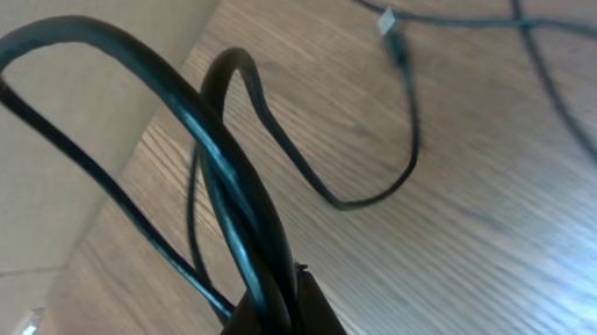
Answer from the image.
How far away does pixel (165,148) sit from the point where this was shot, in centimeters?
39.9
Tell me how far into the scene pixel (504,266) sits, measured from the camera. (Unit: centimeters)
25.2
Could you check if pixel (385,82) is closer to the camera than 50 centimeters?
Yep
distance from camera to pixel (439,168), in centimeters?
27.5
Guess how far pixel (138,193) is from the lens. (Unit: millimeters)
412
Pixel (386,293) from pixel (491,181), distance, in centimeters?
11.1
